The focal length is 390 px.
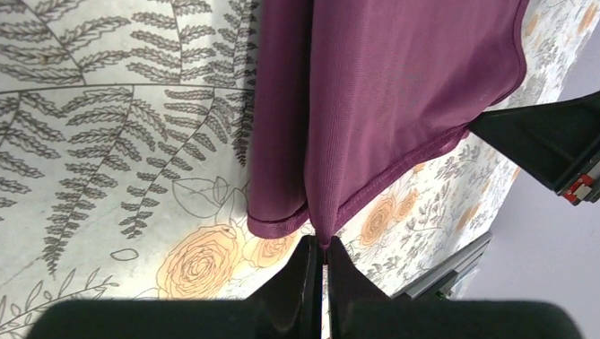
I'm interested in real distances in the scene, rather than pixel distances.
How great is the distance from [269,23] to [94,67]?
5.2 centimetres

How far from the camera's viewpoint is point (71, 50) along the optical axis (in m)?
0.091

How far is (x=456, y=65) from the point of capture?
237 millimetres

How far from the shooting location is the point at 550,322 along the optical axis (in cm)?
3.1

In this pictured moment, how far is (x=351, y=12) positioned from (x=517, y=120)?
0.206 m

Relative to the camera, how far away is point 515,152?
272 millimetres

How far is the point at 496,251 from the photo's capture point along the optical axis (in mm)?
743

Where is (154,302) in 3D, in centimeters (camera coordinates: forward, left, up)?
(3.5, 1.3, -1.2)

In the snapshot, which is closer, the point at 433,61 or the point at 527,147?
the point at 433,61

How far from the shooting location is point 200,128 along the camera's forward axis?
126 millimetres

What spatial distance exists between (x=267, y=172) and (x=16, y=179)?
0.075 metres

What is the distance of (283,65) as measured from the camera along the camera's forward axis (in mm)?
129

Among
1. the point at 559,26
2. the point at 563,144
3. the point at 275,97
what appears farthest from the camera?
the point at 559,26

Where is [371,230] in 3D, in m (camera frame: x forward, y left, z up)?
(0.268, -0.051, -0.044)

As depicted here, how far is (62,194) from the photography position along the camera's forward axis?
10.4cm

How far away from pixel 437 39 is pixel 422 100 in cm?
3.5

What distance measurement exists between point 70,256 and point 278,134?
7.3cm

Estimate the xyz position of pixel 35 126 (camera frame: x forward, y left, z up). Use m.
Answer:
(0.093, 0.060, 0.010)

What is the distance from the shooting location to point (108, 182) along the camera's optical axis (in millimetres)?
111

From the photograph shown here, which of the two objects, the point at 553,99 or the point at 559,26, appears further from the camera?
the point at 553,99

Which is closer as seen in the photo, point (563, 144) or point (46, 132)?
point (46, 132)

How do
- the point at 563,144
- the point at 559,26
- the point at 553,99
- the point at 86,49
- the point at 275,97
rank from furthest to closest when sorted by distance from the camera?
the point at 553,99, the point at 559,26, the point at 563,144, the point at 275,97, the point at 86,49

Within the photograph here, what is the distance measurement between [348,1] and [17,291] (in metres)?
0.124
